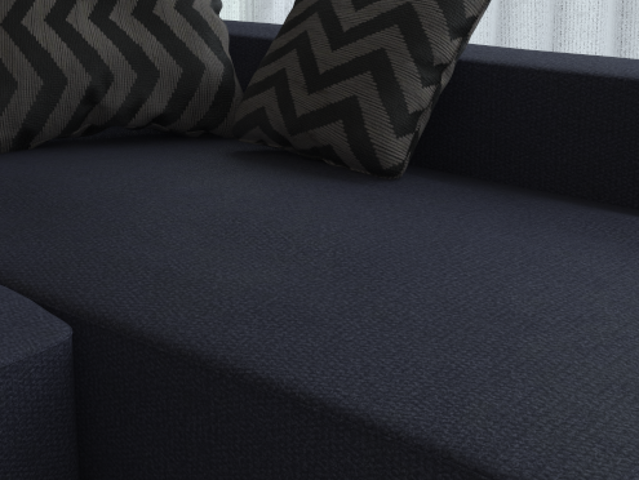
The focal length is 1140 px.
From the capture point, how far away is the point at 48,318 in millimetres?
1399

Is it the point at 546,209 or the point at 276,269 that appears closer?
the point at 276,269

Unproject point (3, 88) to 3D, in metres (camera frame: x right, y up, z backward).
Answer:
(-0.58, 0.28, -2.05)

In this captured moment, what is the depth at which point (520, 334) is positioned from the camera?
127 centimetres

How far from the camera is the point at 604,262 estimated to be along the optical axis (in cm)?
149

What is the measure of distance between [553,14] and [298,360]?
153 cm

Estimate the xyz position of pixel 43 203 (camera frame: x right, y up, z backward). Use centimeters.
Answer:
(-42, 6, -174)

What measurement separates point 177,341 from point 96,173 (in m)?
0.64

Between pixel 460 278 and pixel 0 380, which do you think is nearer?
pixel 0 380

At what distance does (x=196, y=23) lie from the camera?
7.12 feet

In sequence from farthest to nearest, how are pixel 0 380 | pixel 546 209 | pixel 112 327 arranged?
pixel 546 209 > pixel 112 327 > pixel 0 380

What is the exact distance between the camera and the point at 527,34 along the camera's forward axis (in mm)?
2604

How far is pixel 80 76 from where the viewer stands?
2075 mm

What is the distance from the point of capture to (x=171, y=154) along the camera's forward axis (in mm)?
2053

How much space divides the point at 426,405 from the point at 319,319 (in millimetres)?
218

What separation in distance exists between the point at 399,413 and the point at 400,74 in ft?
2.82

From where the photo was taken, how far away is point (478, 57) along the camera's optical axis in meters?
1.96

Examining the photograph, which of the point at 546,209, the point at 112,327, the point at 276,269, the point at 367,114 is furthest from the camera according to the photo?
the point at 367,114

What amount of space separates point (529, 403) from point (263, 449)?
11.3 inches

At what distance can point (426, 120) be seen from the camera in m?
1.90

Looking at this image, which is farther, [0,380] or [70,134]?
[70,134]

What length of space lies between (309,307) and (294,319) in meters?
0.03

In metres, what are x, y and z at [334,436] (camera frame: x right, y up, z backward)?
(0.01, -0.19, -1.16)
